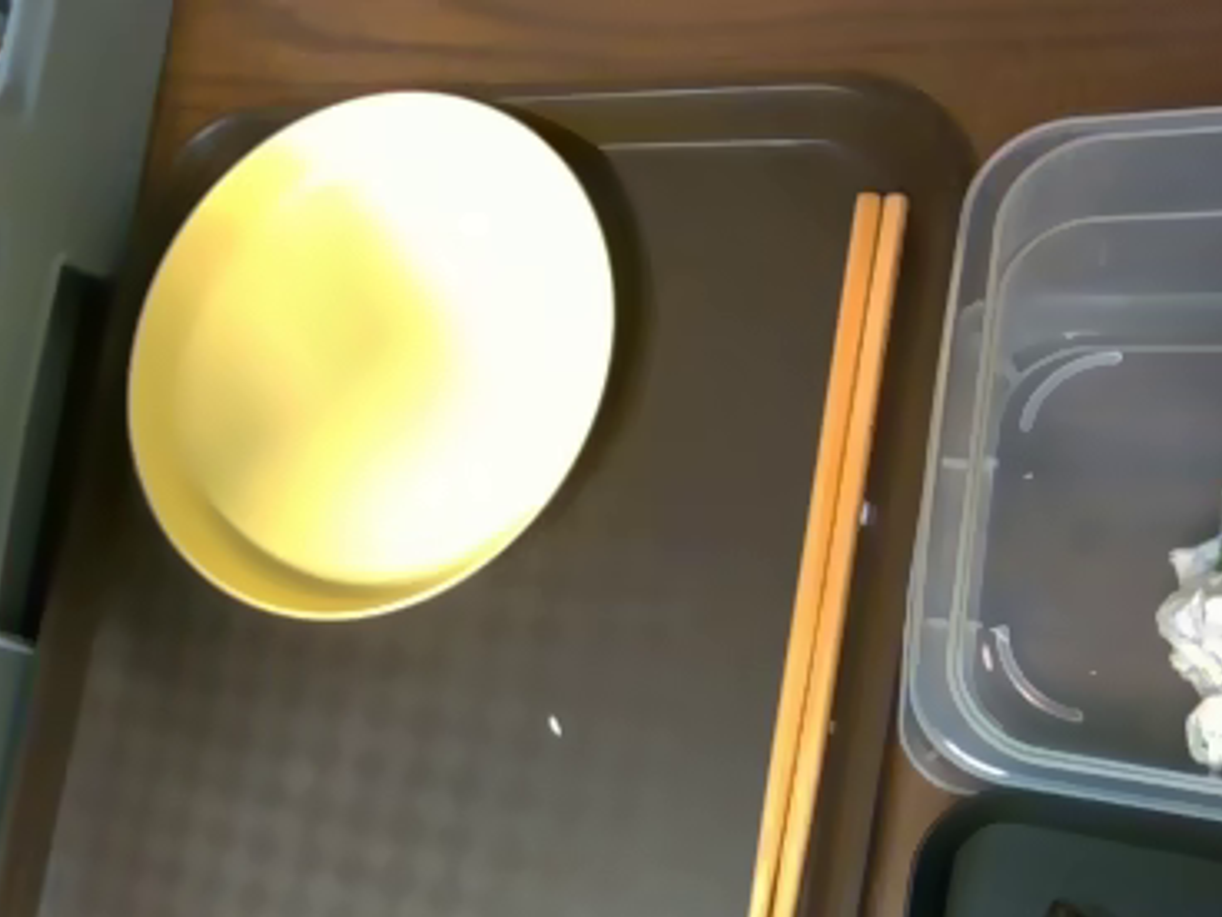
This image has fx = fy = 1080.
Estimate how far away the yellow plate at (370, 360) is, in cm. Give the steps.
Real size ≈ 18.1 cm
Edges: (371, 98), (371, 612)
Size in pixels = 612 − 98 = 514 px
Depth = focal length × real size / size in pixels = 1080 × 18.1 / 514 = 38.0 cm
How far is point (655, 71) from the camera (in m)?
0.356
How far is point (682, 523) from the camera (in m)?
0.331
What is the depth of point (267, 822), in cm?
37.0
